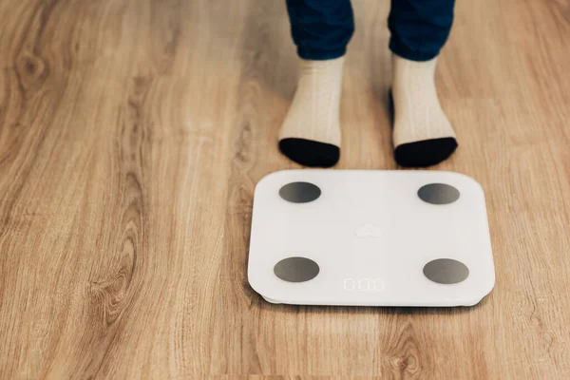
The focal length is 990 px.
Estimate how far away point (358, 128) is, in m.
1.415
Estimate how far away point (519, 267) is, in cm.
123.5
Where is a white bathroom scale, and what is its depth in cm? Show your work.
Pixel: (370, 239)
Edge pixels: (252, 236), (489, 241)
Span in pixels = sqrt((489 - 252)^2 + (241 - 236)^2) = 237 px
Physical span: about 30.0 cm
Depth = focal length * physical span / span in pixels = 990 * 30.0 / 237 = 125.3 cm
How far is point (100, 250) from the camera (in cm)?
126.5
